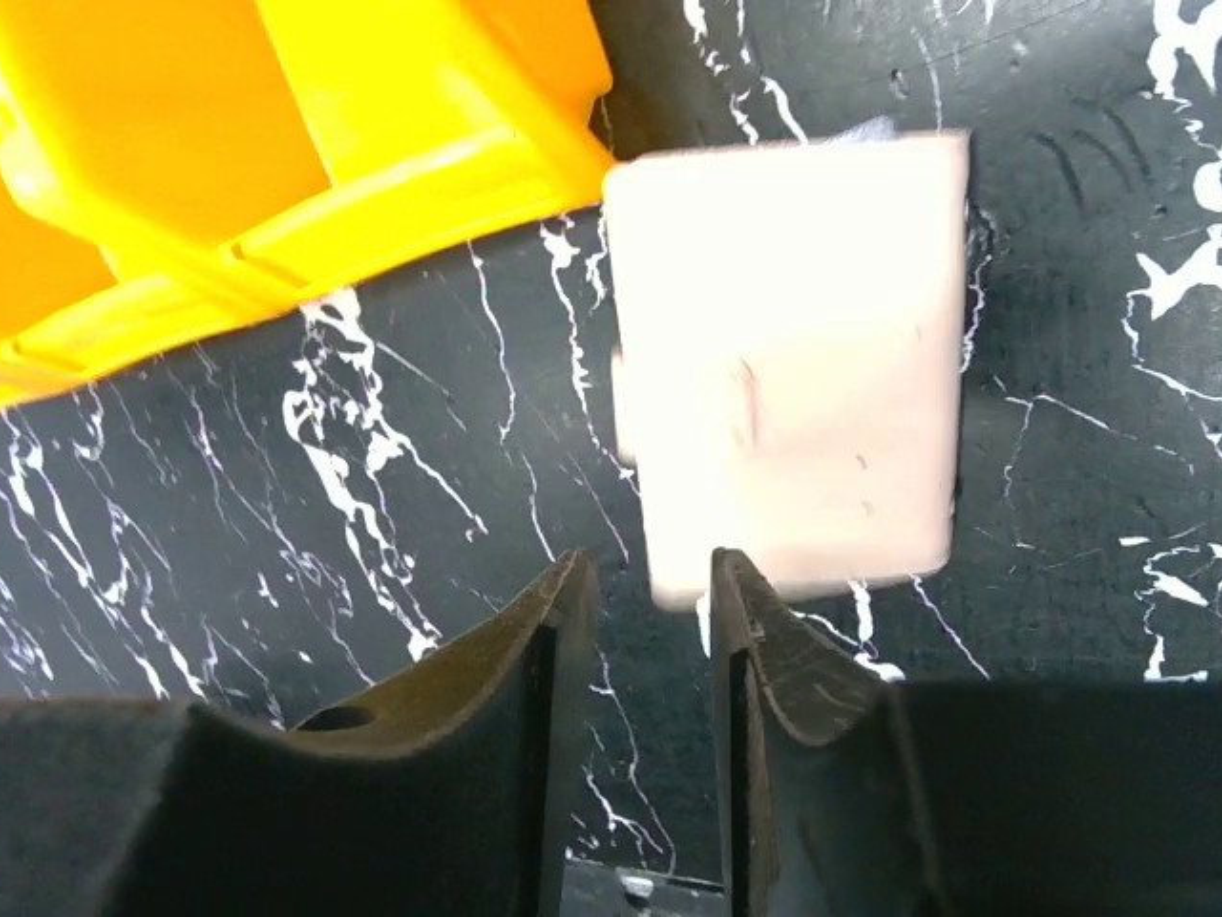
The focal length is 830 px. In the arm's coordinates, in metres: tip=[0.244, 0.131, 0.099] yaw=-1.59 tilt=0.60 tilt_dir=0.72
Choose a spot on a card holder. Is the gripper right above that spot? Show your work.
Card holder: at (787, 354)
Spot straight below the gripper: (795, 404)
Gap right in the picture ≈ 0.020 m
Gap up in the picture ≈ 0.038 m
Picture right, in the arm's axes = (cos(yaw), sin(yaw)) = (cos(-1.59), sin(-1.59)) = (-0.019, -1.000)
Picture up, in the arm's axes = (-sin(yaw), cos(yaw)) = (1.000, -0.019)
Move = gap right × picture right + gap up × picture up = 0.020 × (-0.019, -1.000) + 0.038 × (1.000, -0.019) = (0.038, -0.021) m
Target = tip + move = (0.244, 0.131) + (0.038, -0.021) = (0.282, 0.110) m
Distance to move = √(0.038² + (-0.021)²) = 0.043 m
Lined up (within 0.02 m)? 0.043 ≥ 0.02, so no
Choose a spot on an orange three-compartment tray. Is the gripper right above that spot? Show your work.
Orange three-compartment tray: at (260, 134)
Spot straight below the gripper: (795, 404)
Gap right in the picture ≈ -0.148 m
Gap up in the picture ≈ 0.066 m
Picture right, in the arm's axes = (cos(yaw), sin(yaw)) = (cos(-1.59), sin(-1.59)) = (-0.019, -1.000)
Picture up, in the arm's axes = (-sin(yaw), cos(yaw)) = (1.000, -0.019)
Move = gap right × picture right + gap up × picture up = -0.148 × (-0.019, -1.000) + 0.066 × (1.000, -0.019) = (0.069, 0.147) m
Target = tip + move = (0.244, 0.131) + (0.069, 0.147) = (0.313, 0.278) m
Distance to move = √(0.069² + 0.147²) = 0.162 m
Lined up (within 0.02 m)? 0.162 ≥ 0.02, so no
